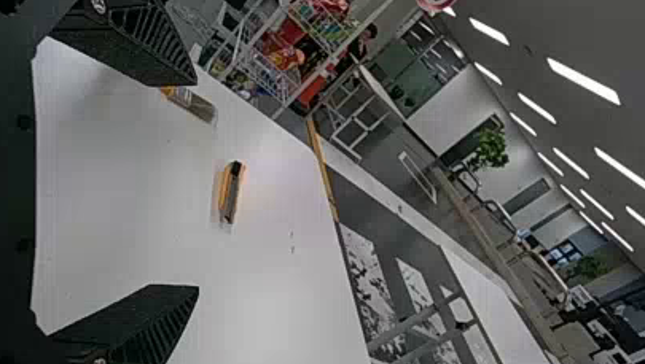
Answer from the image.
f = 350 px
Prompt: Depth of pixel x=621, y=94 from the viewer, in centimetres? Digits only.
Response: 387.4

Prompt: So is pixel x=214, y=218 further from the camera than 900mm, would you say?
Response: No.

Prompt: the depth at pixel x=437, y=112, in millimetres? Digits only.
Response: 7265

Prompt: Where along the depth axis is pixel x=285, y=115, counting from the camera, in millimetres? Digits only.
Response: 3277

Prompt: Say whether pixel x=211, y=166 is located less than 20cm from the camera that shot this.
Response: No.

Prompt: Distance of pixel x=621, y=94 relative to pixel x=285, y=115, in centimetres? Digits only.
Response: 381.6

